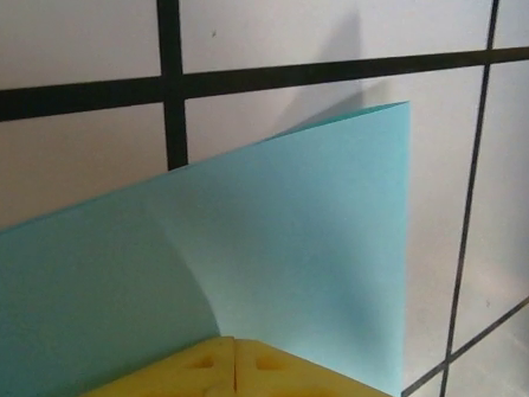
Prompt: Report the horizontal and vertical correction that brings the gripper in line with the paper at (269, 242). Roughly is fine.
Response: Right by 1 centimetre, then up by 2 centimetres.

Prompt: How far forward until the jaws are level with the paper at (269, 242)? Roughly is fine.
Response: 1 centimetre.

